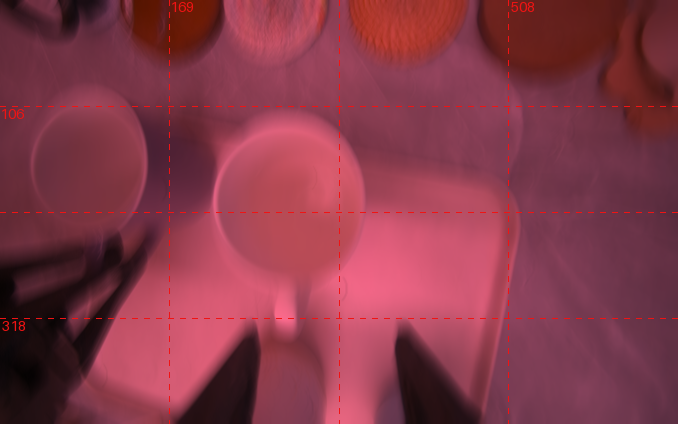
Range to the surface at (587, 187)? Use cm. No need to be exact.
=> ~20 cm
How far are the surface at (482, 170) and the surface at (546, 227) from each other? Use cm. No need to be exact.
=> ~7 cm
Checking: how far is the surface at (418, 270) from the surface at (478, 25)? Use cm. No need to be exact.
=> ~21 cm
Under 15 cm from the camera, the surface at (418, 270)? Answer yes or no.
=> no
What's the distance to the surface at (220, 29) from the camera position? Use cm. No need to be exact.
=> ~24 cm
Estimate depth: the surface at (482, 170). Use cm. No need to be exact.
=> ~21 cm
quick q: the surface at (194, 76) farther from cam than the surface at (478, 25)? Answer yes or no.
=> yes
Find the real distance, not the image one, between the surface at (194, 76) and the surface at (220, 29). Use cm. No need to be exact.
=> ~5 cm
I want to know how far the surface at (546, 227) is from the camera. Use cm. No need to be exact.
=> ~21 cm
